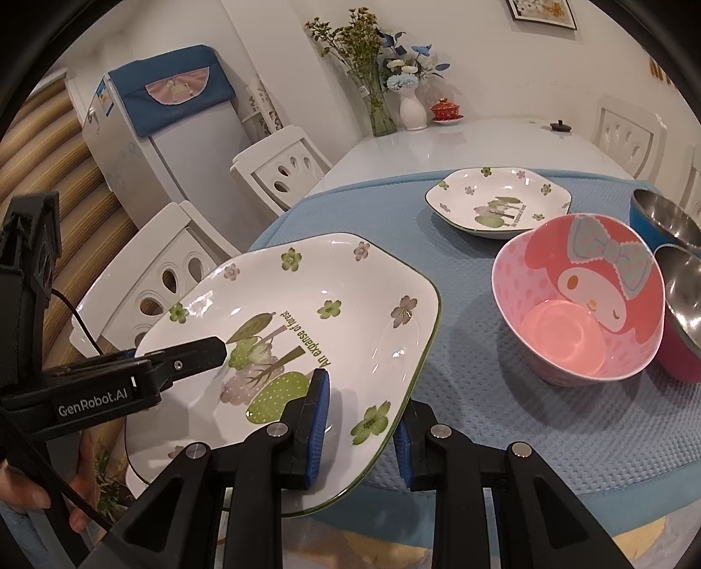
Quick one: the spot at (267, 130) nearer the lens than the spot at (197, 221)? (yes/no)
No.
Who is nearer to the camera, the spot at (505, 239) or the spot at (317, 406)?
spot at (317, 406)
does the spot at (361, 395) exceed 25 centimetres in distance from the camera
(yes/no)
No.
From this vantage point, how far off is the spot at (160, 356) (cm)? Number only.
11
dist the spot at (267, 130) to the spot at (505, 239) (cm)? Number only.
118
